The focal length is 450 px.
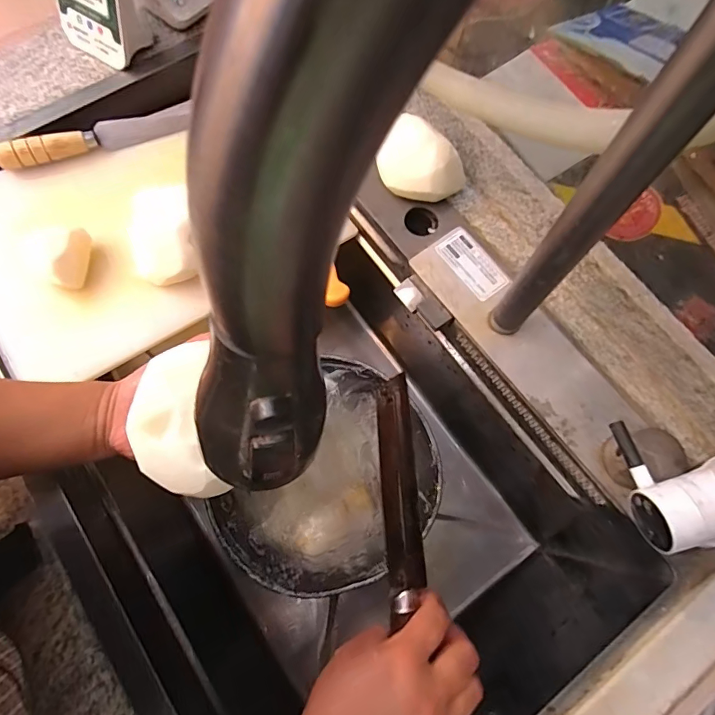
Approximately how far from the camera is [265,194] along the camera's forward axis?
0.072 metres

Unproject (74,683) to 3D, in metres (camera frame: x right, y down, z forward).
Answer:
(-0.209, 0.241, 0.329)

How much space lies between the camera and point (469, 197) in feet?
1.521

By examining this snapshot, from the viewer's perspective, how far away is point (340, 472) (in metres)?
0.463

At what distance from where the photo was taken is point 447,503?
1.924ft

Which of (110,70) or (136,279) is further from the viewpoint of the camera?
(110,70)

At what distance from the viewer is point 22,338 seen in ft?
1.365

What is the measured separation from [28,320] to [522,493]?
0.570 meters

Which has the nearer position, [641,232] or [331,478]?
[331,478]

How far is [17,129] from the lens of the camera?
47.8 cm

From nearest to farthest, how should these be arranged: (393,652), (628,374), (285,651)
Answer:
(393,652) → (628,374) → (285,651)

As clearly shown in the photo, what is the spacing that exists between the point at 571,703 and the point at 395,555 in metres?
0.162

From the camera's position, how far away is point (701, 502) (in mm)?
287

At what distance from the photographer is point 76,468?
0.431 metres

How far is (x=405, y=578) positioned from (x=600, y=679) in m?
0.161

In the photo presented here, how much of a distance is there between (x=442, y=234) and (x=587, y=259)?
13.4 centimetres

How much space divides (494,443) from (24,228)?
1.813 feet

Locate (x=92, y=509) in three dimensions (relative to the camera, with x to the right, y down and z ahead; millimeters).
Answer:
(-257, 148, 433)

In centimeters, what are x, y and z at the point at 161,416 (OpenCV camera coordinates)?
(-14.1, 4.3, 32.0)

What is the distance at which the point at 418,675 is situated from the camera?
275mm

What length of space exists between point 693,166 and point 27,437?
94.3cm

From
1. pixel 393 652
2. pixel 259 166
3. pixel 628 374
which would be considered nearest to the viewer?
pixel 259 166

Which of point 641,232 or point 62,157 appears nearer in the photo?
point 62,157
